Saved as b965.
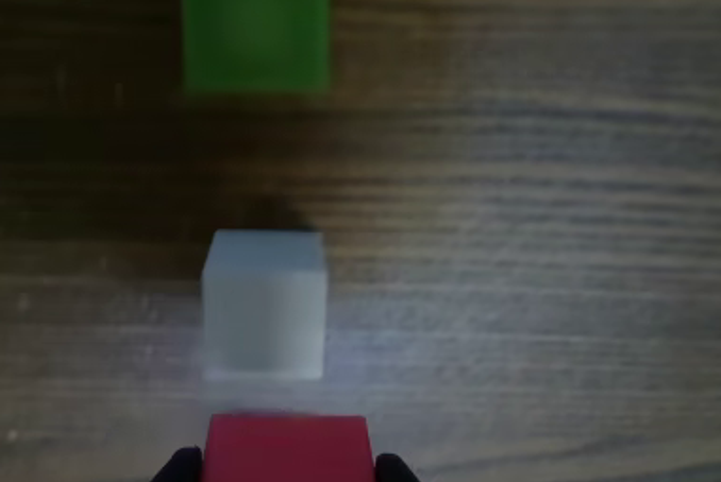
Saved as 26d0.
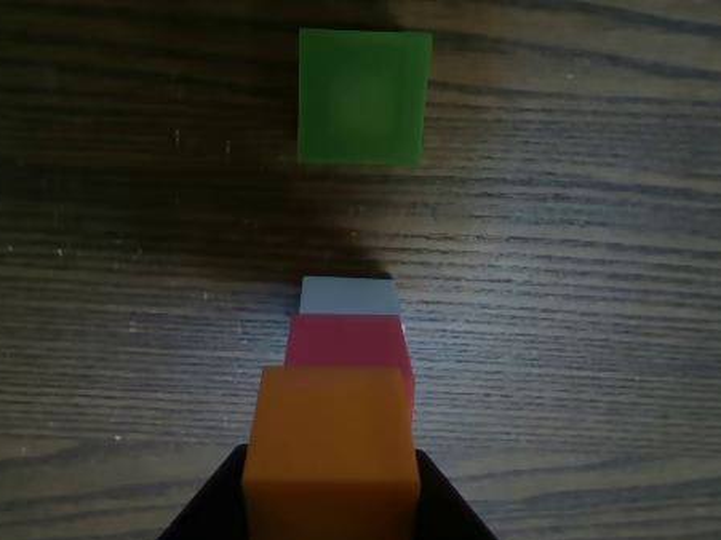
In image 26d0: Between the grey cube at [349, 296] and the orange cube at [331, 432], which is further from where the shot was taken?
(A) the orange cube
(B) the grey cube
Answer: B
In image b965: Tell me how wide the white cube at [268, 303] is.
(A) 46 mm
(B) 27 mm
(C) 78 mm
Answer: B
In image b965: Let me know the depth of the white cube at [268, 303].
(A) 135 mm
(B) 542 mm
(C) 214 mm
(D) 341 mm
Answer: A
